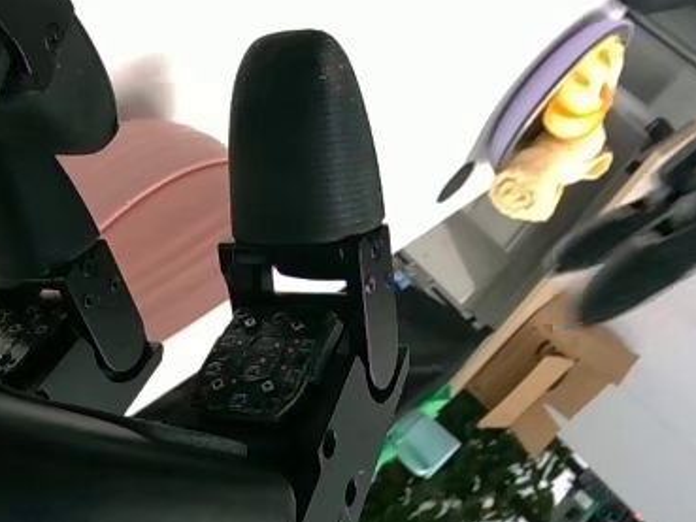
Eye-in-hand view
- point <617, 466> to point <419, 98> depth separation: 1.8 meters
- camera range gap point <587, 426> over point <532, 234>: 0.3 meters
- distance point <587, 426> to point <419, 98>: 2.0 meters
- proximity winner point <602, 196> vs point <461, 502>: point <602, 196>
